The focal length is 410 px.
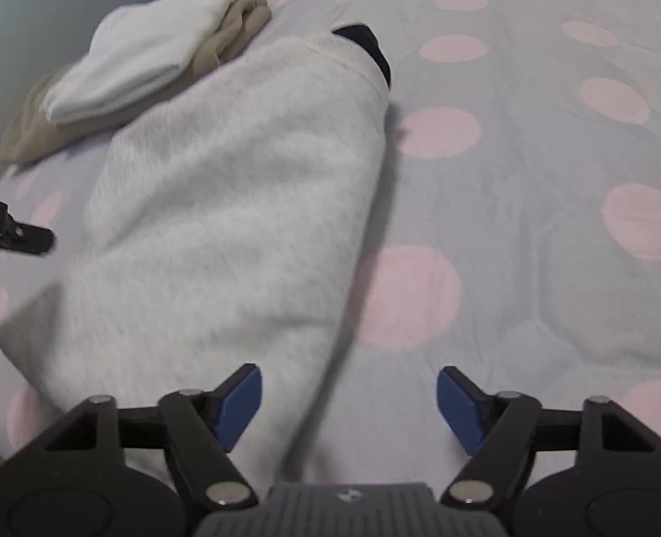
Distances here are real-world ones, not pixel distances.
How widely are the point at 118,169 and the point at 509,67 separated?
36.5cm

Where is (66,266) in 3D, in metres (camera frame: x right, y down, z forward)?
(-0.277, -0.004, 0.364)

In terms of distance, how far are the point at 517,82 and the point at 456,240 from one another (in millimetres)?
189

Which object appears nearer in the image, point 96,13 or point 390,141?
point 390,141

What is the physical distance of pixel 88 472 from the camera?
55 millimetres

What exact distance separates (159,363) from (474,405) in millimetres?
169

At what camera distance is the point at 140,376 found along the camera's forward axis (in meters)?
0.200

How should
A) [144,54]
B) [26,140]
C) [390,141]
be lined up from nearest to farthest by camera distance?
[390,141], [144,54], [26,140]

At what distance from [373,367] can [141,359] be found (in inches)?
5.10

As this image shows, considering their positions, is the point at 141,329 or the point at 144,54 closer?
the point at 141,329

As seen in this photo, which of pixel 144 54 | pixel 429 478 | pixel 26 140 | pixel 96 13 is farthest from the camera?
pixel 96 13

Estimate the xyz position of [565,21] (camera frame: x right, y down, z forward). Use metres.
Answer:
(0.270, -0.295, 0.357)

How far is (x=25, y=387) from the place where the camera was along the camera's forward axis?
299 millimetres

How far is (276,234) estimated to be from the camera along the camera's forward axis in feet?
0.719

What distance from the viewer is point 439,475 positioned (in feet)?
0.581

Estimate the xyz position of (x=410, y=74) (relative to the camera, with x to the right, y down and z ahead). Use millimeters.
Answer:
(75, -188, 359)

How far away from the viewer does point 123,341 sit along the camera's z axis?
215 mm

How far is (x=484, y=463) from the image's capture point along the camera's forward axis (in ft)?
0.204

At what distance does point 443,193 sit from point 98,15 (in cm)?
181.6

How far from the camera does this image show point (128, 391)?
0.197 metres

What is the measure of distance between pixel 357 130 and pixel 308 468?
0.198 m

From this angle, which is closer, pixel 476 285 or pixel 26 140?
pixel 476 285

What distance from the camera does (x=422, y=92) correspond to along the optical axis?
1.113 feet
